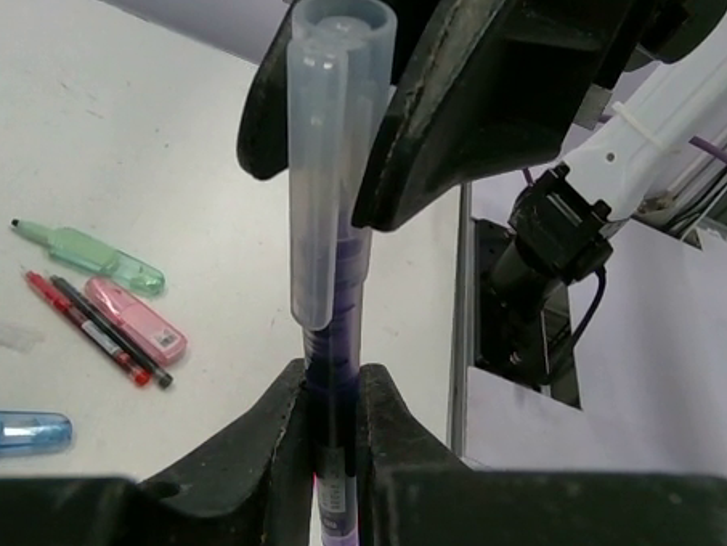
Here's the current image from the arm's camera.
nearer item, pixel 665,241 vs pixel 501,321:
pixel 501,321
measured depth of pixel 135,448:
39.0 cm
camera proximity pixel 393,252 vs pixel 294,461:
pixel 294,461
lens-to-pixel 642,182 distance:
48.4 cm
sensor-to-pixel 24,421 distance:
36.6 cm
real distance pixel 135,448 to pixel 665,241:
72.5 cm
measured distance pixel 642,182 to pixel 294,461:
46.6 cm
